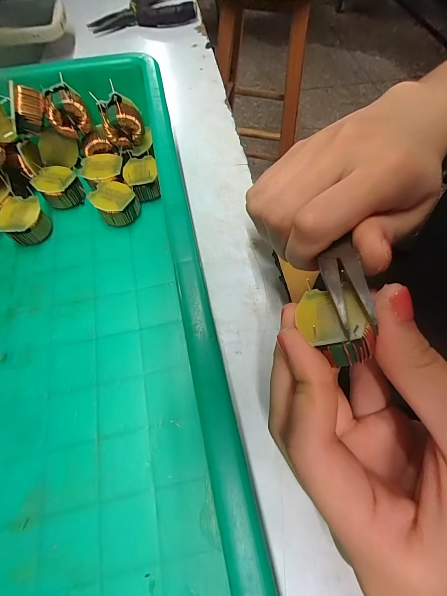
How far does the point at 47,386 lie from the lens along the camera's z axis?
158mm

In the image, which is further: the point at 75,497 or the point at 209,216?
the point at 209,216

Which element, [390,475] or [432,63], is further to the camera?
[432,63]

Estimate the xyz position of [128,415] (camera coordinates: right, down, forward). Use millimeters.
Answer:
(-51, 63, 150)

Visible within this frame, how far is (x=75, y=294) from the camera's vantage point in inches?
7.17

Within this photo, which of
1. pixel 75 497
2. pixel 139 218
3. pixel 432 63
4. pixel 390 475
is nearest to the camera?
pixel 390 475

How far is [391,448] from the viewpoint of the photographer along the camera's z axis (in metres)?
0.107

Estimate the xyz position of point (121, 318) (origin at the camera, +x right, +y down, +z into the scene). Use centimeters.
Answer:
(-6.3, 1.3, 17.5)

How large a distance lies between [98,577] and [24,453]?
0.067 metres

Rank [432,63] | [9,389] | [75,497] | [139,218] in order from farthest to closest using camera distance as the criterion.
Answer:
[432,63] > [139,218] > [9,389] > [75,497]

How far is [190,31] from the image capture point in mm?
340

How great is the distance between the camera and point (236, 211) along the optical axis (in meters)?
0.212

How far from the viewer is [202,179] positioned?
0.749ft

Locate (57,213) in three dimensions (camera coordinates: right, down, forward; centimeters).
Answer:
(-12.5, -6.4, 21.1)

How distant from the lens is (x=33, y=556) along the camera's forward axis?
4.94 inches

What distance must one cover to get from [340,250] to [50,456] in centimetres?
17.1

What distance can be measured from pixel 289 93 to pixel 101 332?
2.540 feet

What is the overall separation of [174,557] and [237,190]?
0.736 ft

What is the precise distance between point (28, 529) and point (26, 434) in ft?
0.137

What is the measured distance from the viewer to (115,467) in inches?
5.50

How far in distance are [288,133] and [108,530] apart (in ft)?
2.820

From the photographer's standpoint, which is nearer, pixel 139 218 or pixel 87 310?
pixel 87 310

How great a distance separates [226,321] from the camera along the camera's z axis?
175 millimetres
